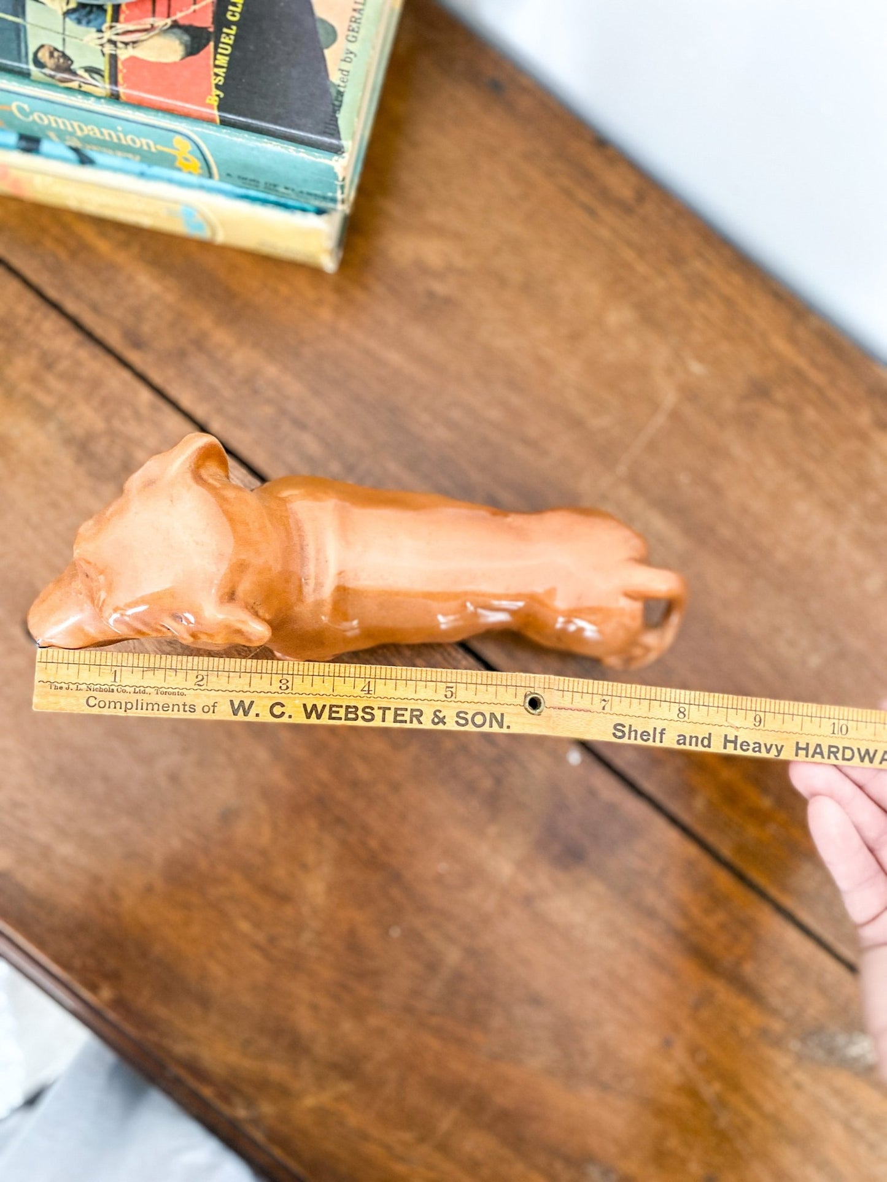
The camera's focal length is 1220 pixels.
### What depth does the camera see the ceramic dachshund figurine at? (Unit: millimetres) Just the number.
374

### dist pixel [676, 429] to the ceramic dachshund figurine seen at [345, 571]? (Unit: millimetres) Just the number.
158

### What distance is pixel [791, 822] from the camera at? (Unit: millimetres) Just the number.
455

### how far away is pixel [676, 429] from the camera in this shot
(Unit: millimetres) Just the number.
464

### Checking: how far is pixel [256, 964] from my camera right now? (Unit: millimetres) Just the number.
447

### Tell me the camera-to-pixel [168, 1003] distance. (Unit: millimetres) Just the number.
445

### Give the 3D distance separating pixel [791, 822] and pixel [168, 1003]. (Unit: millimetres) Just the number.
239

